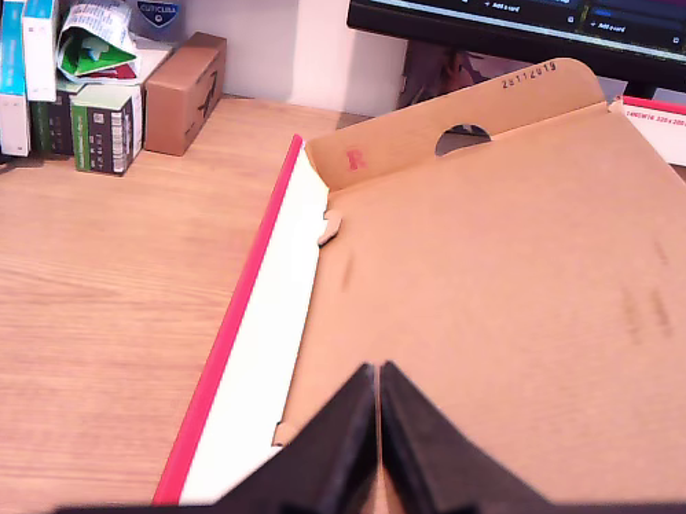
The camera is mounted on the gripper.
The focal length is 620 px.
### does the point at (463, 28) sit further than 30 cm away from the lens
Yep

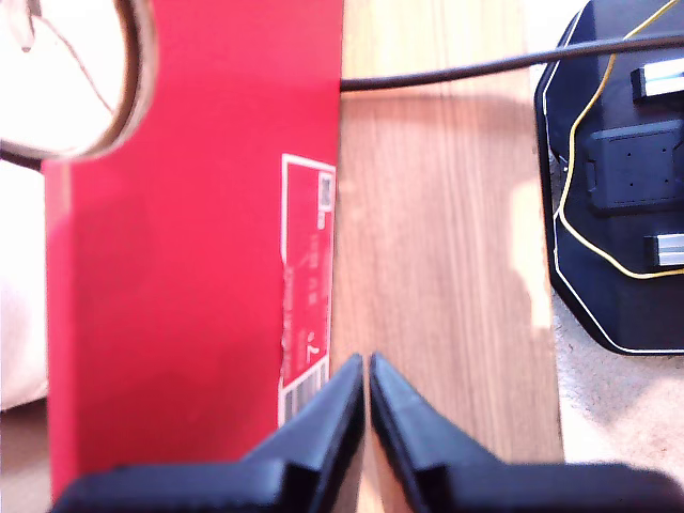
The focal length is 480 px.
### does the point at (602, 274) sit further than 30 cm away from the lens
Yep

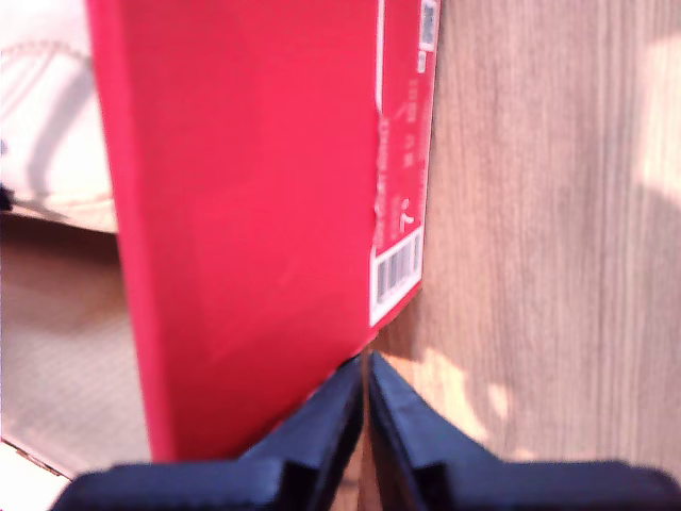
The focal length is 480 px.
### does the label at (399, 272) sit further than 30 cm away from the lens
Nope

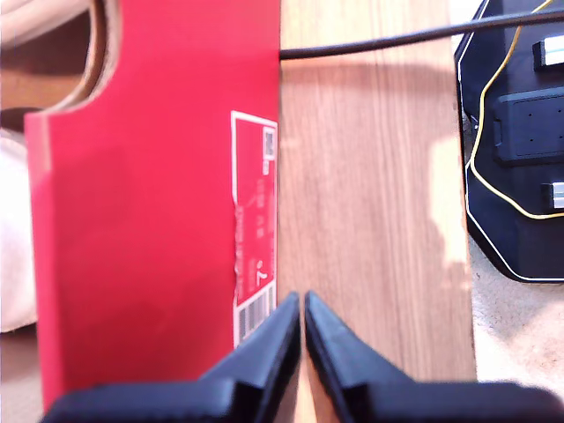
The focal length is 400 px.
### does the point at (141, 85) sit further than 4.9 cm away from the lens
Yep

